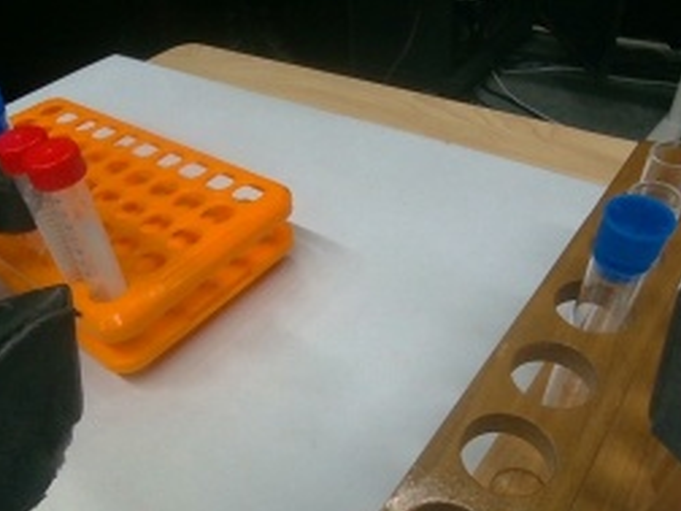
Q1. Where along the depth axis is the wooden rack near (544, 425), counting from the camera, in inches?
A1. 5.9 inches

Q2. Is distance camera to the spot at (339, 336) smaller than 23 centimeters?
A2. no

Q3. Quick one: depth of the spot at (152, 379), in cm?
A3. 27.7 centimeters

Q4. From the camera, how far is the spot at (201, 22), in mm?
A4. 1570 millimeters

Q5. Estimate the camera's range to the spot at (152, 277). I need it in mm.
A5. 261 millimeters

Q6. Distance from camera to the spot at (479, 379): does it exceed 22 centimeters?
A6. no

